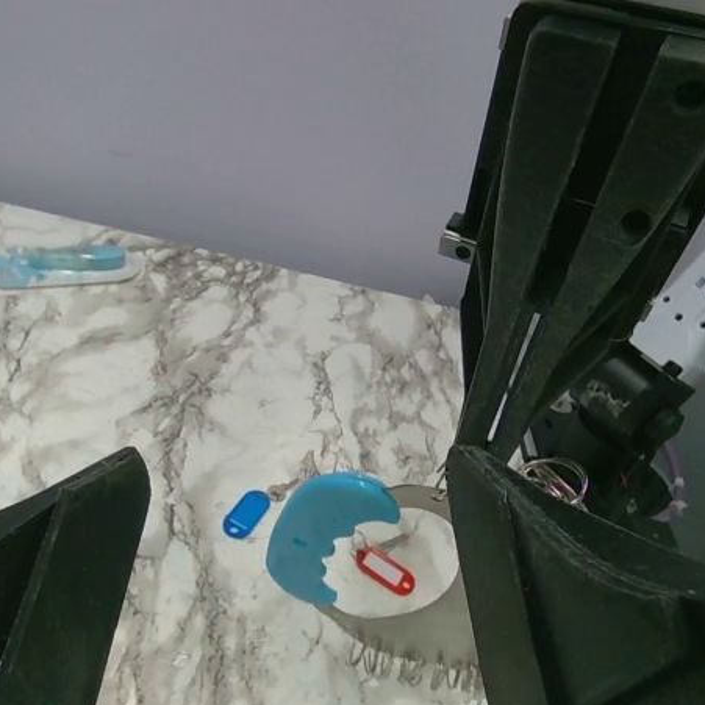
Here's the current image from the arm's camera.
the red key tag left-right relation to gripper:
right
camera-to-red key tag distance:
0.464m
